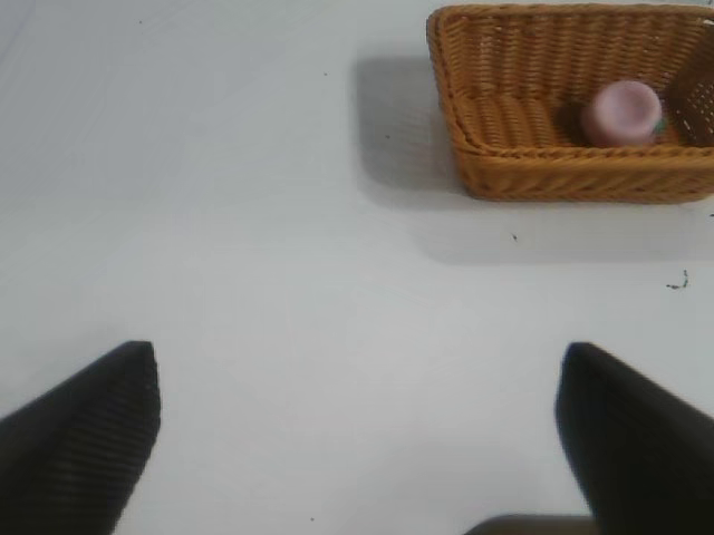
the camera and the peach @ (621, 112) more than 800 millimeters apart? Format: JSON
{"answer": false}
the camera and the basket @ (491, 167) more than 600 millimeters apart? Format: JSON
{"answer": false}
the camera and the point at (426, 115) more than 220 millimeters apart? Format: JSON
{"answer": true}
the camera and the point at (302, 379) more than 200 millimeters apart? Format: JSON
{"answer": true}
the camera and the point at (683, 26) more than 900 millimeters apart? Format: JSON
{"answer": false}
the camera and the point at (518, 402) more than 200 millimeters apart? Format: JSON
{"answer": true}
